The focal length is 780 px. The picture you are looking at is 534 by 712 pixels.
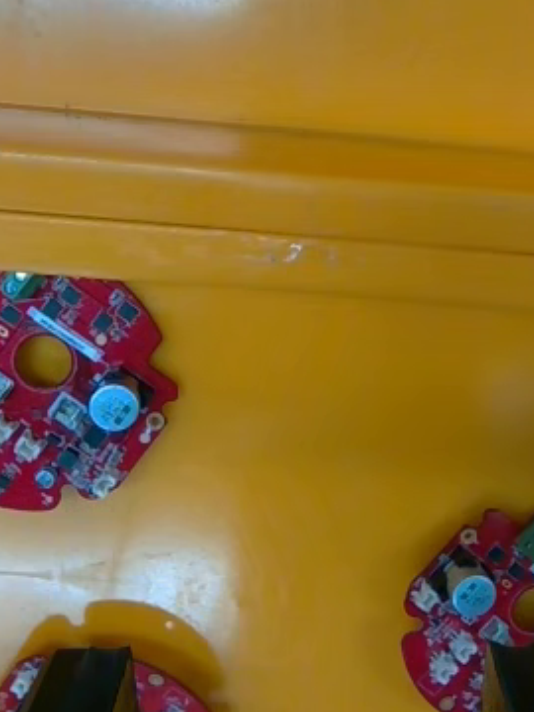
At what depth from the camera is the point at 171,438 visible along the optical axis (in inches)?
11.11

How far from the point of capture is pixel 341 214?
0.618 ft

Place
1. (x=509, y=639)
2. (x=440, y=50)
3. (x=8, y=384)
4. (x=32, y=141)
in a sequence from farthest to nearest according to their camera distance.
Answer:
(x=509, y=639) → (x=8, y=384) → (x=440, y=50) → (x=32, y=141)

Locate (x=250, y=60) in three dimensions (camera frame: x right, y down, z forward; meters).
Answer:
(-0.005, -0.092, 0.236)

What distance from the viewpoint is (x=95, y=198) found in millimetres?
190

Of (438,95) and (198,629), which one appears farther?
(198,629)

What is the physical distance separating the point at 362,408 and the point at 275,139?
9.9 centimetres

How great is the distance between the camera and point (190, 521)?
0.294 metres

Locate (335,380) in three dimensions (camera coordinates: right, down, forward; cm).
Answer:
(2.4, 0.8, 27.2)

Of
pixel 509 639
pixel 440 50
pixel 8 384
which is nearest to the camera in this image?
pixel 440 50

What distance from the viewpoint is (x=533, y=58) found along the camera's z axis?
231 millimetres

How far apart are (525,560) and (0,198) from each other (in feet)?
0.718

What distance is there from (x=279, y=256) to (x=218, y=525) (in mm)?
136

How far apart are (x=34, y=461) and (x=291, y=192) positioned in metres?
0.142

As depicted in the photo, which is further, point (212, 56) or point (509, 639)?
point (509, 639)

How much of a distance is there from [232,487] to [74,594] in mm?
77

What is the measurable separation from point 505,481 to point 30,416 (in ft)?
0.556

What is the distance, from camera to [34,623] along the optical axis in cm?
31.3

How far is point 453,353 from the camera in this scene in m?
0.267

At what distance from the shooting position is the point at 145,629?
1.025 ft

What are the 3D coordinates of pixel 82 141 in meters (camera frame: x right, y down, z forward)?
(-0.049, -0.057, 0.206)

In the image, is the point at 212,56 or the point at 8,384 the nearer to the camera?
the point at 212,56

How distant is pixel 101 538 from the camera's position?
298 millimetres
